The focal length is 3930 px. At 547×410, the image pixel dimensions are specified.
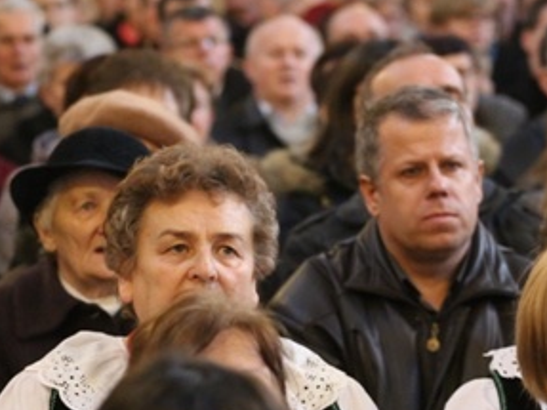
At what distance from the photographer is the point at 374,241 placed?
9707 mm

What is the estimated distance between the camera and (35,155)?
13.7 m

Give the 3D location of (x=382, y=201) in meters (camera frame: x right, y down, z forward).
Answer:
(0.27, -0.01, 9.82)

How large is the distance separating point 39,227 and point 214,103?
634 centimetres

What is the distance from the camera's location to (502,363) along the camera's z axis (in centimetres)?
785

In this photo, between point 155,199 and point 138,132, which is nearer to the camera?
point 155,199

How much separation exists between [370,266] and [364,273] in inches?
1.1

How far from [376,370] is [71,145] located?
102 cm

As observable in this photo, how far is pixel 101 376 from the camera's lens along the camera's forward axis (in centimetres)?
767

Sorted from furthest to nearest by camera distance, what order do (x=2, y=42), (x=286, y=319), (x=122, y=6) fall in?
(x=122, y=6)
(x=2, y=42)
(x=286, y=319)

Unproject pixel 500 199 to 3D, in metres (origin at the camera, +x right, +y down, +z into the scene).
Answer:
(0.66, -0.02, 11.53)

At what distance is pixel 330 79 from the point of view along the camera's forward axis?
13.7m

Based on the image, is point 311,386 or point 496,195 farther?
point 496,195

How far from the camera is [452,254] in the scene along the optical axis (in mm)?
9595

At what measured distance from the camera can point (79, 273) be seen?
946cm

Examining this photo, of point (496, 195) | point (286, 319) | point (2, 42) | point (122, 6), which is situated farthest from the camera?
point (122, 6)

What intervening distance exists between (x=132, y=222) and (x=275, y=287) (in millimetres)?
2633

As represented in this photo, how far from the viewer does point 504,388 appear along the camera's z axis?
7.72 meters

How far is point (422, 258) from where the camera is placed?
9.60 meters

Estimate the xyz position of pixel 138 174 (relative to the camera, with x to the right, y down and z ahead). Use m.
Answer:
(-0.29, -0.07, 8.40)

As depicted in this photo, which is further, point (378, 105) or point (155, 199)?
point (378, 105)

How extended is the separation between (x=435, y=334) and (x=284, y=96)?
657 cm

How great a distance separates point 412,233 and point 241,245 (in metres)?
1.37
